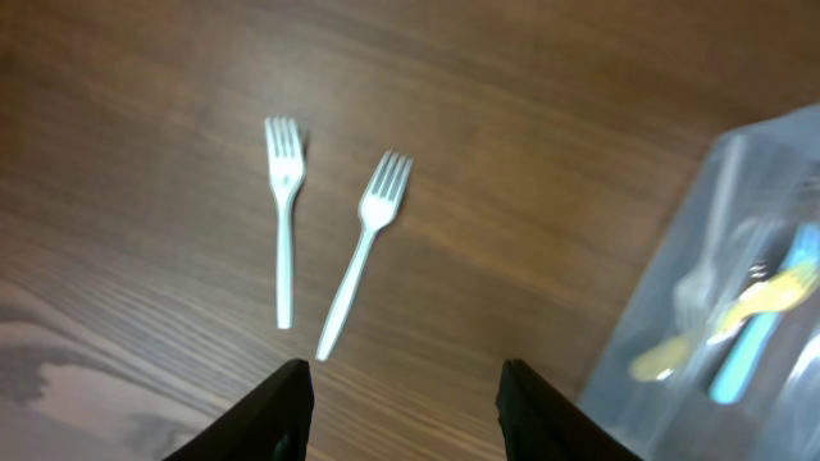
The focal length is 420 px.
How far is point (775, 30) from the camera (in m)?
0.313
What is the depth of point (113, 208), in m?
0.337
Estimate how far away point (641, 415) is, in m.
0.344
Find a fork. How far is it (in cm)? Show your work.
Location: (379, 204)
Endpoints: (325, 320), (402, 155)
Span in the image = √((402 − 325)² + (320 − 155)²) = 182 px
True span ≈ 14.8 cm
Depth = focal length × true span / span in the image = 420 × 14.8 / 182 = 34.2 cm
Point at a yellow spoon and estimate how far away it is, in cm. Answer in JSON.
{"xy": [778, 293], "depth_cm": 33.0}
